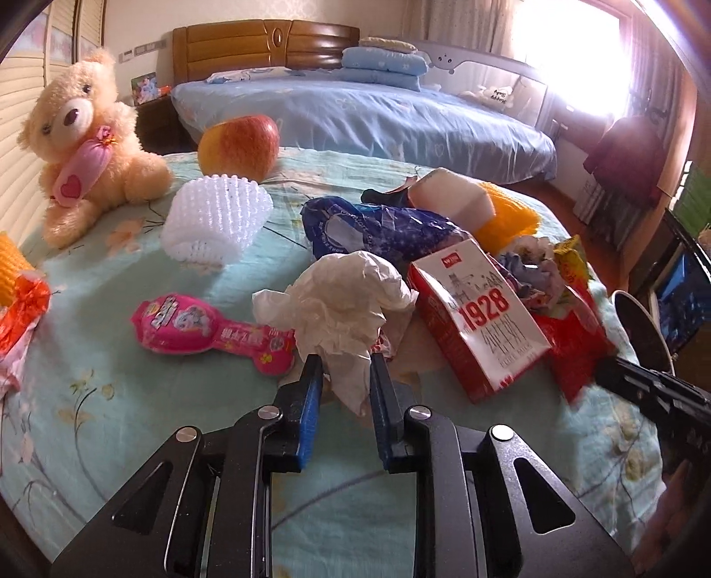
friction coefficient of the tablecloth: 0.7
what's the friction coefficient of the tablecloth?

the tablecloth's friction coefficient is 0.7.

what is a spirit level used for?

it's used to check whether a surface is perfectly horizontal or vertical.

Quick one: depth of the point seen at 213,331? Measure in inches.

Approximately 5.5 inches

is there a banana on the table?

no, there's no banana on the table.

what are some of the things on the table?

teddy bear, apple, foam net, crumpled tissue, red and white box, wrappers

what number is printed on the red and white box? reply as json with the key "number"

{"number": "1928"}

